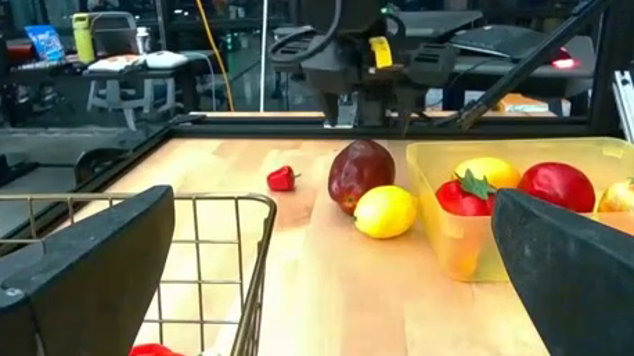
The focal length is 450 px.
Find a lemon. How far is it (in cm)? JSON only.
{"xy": [386, 204], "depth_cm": 44.9}
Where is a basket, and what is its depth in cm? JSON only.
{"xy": [202, 316], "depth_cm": 34.2}
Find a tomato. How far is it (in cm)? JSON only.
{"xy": [557, 183], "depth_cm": 41.6}
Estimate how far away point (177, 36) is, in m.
3.342
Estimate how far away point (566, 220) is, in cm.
8.5
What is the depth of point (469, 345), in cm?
31.9
